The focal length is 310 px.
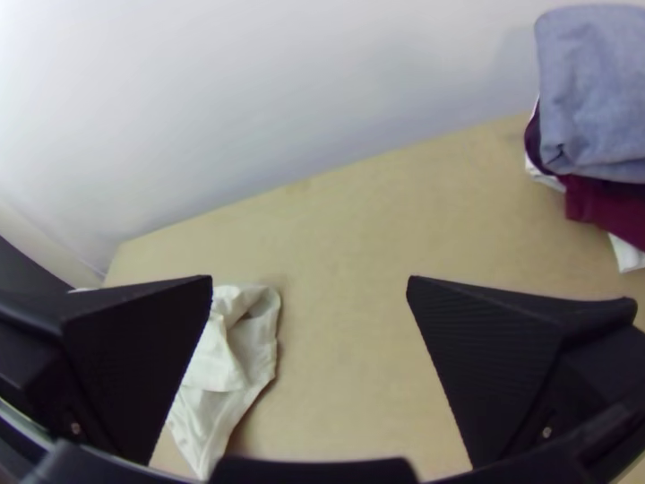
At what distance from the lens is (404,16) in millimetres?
288

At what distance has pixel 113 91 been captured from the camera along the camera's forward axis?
37.8 cm

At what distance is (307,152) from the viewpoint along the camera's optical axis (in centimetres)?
48.4

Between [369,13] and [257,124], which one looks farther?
[257,124]

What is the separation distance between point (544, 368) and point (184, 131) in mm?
535

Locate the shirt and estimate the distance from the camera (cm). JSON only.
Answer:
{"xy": [244, 354], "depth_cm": 31.2}

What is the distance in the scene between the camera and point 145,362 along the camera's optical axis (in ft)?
0.209

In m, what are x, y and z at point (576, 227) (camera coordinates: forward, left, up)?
(0.223, -0.246, 0.005)

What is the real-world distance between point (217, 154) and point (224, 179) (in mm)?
61

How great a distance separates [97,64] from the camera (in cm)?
32.9

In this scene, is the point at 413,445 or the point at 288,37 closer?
the point at 413,445

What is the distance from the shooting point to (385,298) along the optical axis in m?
0.298

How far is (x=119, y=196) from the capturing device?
0.609m

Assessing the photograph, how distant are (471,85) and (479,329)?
410 mm

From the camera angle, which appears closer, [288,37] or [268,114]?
[288,37]

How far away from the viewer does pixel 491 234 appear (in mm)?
272

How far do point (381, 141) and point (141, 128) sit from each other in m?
0.416

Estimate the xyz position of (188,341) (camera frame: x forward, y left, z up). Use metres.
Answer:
(0.085, 0.041, -0.032)
